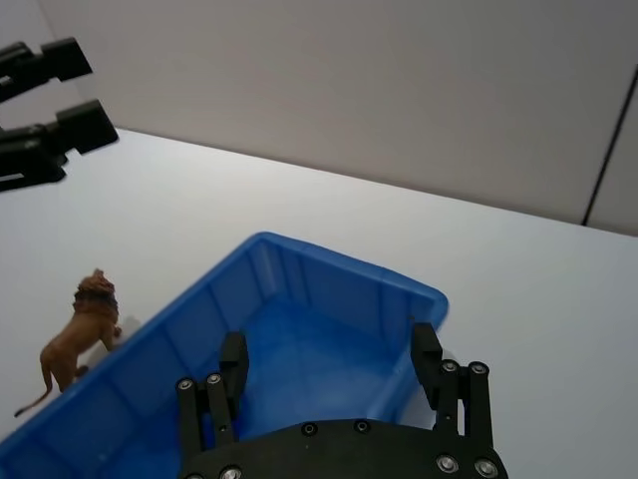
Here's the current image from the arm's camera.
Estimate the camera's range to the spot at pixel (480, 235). 42.0 cm.
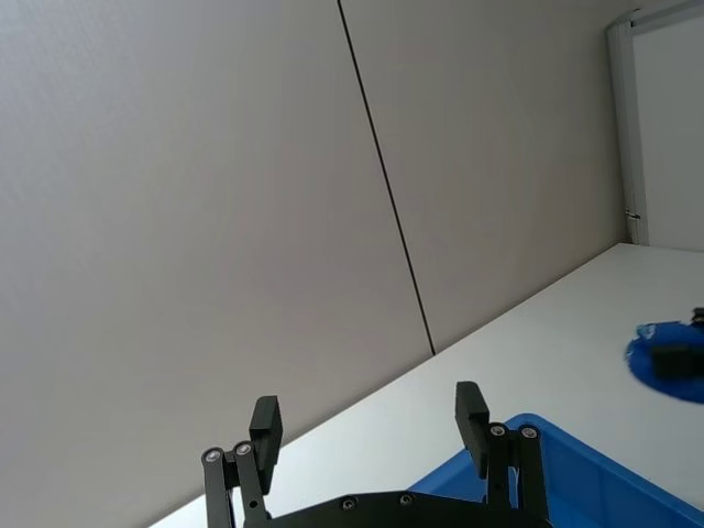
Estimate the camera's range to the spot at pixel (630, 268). 67.2 cm.
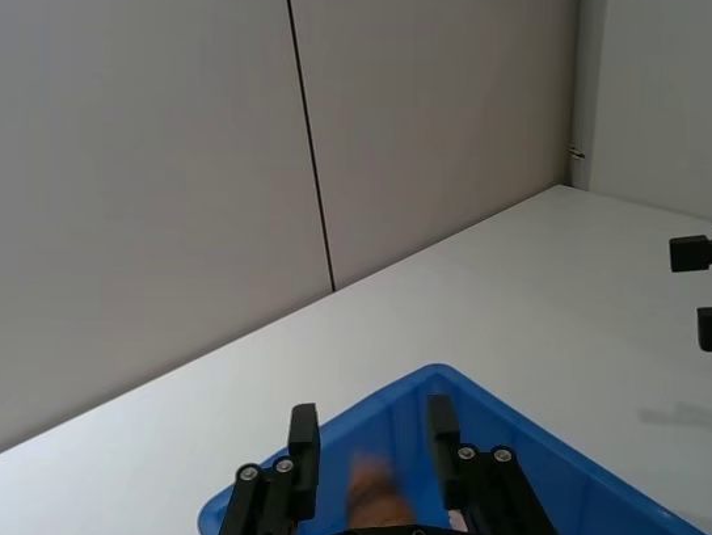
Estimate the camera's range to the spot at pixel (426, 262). 61.6 cm.
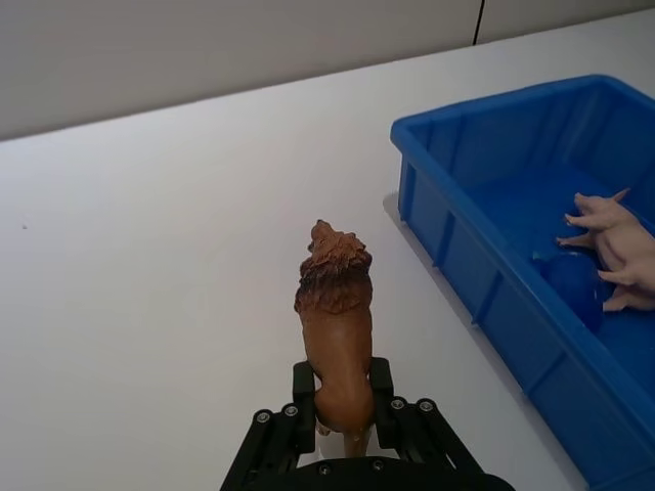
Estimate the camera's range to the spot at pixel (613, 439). 15.2 cm.
